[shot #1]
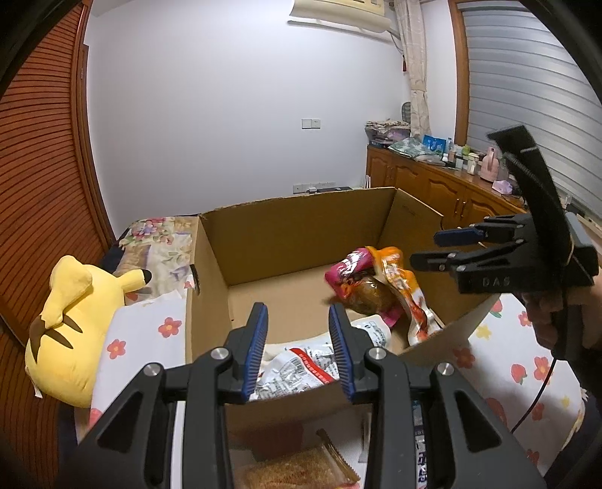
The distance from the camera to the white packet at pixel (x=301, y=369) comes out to 20.2cm.
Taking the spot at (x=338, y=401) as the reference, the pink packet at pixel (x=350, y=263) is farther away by 15.8cm.
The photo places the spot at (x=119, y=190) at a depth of 152.1cm.
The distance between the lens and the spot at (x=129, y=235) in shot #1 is 96.4cm.
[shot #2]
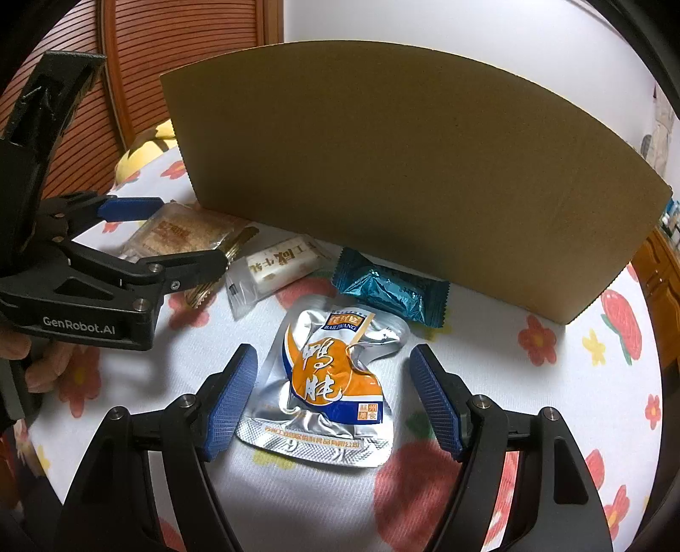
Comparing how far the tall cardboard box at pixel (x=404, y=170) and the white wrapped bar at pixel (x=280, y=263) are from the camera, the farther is the white wrapped bar.
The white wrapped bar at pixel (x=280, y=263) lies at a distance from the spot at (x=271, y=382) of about 6.3cm.
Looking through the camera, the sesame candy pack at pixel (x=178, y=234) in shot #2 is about 14.9cm away.
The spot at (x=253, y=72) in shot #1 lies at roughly 141.1cm from the camera.
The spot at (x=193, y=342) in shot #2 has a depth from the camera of 12.5cm.
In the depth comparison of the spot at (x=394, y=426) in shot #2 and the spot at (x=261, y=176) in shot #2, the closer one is the spot at (x=394, y=426) in shot #2.
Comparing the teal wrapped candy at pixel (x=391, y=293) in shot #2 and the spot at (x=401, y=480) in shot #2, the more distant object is the teal wrapped candy at pixel (x=391, y=293) in shot #2.
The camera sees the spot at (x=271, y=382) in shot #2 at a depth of 11.0cm.
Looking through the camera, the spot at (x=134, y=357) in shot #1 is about 22.0cm away.
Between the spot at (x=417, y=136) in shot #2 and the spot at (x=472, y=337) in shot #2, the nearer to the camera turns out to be the spot at (x=417, y=136) in shot #2.
